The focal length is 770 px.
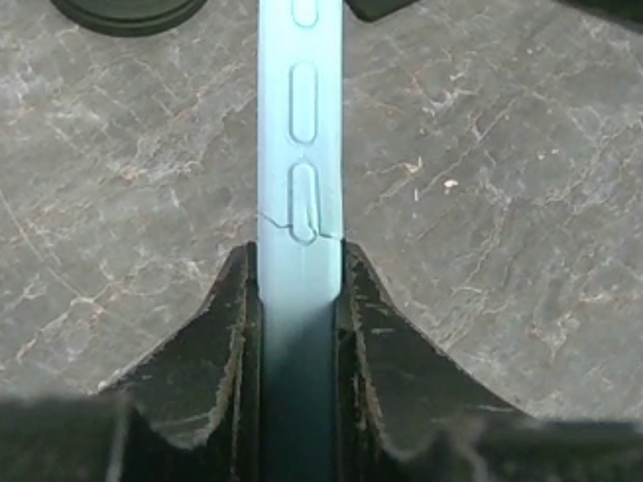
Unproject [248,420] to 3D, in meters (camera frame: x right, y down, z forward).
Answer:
(-0.009, 0.021, 0.094)

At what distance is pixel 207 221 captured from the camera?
43.6 cm

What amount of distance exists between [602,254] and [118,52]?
0.318 m

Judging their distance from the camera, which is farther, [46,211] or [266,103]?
[46,211]

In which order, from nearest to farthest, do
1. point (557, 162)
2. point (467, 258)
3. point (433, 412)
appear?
point (433, 412) → point (467, 258) → point (557, 162)

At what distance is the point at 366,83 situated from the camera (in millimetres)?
481

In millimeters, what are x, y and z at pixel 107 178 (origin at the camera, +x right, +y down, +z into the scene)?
(-122, -36, 436)

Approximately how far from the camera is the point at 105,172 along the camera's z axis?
0.437 m

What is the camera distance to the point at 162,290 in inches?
16.57

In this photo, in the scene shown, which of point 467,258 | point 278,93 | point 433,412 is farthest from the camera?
point 467,258

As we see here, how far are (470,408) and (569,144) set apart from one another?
0.442 m

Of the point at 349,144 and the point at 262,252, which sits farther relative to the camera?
the point at 349,144

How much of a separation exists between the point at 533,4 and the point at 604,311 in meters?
0.215

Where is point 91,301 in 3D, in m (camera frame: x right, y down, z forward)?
(-0.122, 0.032, 0.413)

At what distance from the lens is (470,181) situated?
46.9 centimetres

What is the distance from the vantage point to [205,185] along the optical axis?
443mm

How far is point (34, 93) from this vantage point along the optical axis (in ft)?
1.460

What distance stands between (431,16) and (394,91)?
0.066 metres

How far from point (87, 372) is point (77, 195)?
0.322ft

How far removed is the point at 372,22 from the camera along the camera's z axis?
0.496 meters

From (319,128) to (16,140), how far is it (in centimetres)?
37.2

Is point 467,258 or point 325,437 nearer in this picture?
point 325,437

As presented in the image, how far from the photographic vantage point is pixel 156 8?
1.500 feet
